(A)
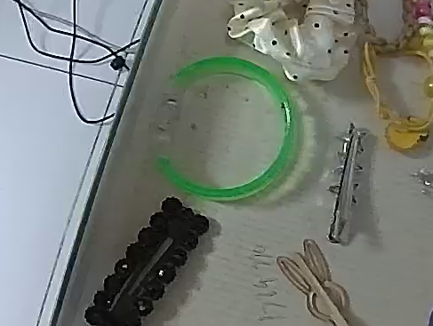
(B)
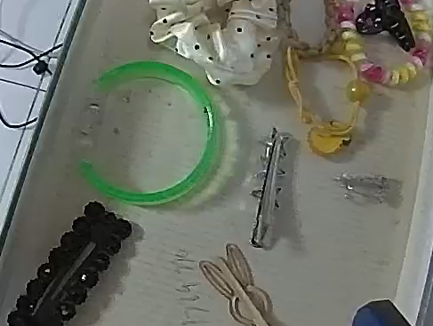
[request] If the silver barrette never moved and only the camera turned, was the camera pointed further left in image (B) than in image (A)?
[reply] no
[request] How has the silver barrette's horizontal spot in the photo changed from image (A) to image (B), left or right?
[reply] left
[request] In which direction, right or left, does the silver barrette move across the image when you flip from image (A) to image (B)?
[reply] left
